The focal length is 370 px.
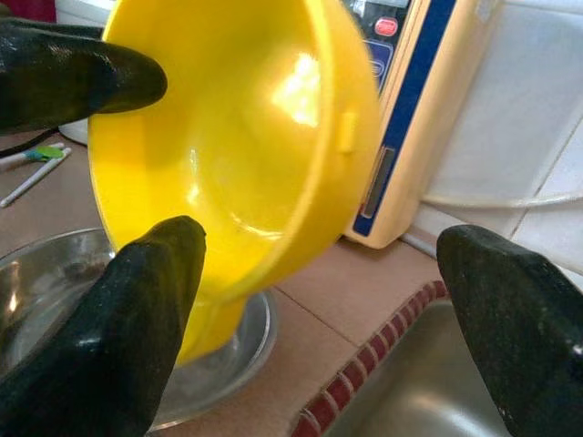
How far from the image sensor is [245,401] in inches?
8.06

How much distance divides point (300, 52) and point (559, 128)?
0.379 metres

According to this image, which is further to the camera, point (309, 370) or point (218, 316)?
point (309, 370)

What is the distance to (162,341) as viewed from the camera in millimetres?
71

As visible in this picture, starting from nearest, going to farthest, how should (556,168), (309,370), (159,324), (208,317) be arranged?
(159,324), (208,317), (309,370), (556,168)

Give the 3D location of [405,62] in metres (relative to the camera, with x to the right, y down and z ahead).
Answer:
(0.095, -0.125, 0.300)

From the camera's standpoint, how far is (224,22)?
0.450 feet

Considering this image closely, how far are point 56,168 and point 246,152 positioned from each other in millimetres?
344

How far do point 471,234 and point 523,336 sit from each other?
0.091ft

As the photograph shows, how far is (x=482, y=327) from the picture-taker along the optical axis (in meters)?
0.078

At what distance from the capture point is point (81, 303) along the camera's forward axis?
6.0cm

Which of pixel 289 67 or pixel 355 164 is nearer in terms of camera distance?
pixel 355 164

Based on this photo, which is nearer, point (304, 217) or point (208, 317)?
point (304, 217)

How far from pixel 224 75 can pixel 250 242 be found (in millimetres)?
70

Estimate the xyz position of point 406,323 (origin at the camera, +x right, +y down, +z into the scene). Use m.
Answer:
(0.100, 0.096, 0.313)

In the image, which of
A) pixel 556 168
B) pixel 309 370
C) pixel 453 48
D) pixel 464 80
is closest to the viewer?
pixel 309 370

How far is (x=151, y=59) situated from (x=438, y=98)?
241mm

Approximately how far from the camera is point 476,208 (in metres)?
0.443

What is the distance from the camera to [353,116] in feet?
0.267

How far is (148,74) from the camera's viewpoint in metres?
0.133

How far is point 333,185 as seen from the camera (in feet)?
0.279

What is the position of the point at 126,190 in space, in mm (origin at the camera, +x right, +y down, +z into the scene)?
(-68, -9, 151)

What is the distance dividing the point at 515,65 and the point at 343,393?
0.390 m
